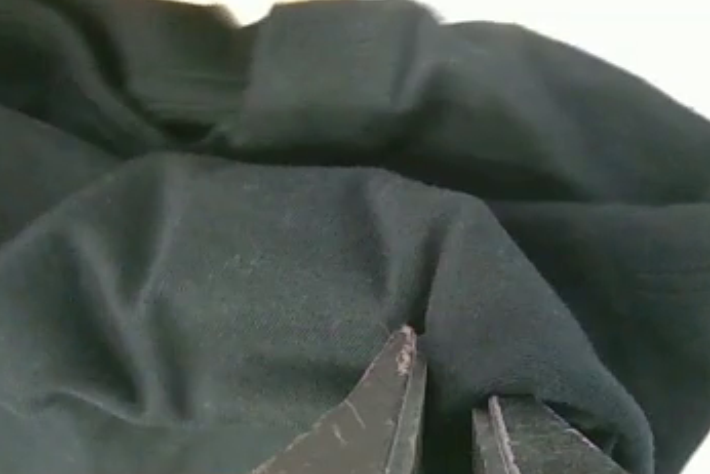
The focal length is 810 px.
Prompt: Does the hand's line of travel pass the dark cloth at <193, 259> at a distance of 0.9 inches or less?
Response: no

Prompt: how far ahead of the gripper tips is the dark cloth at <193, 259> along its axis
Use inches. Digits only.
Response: 0.6

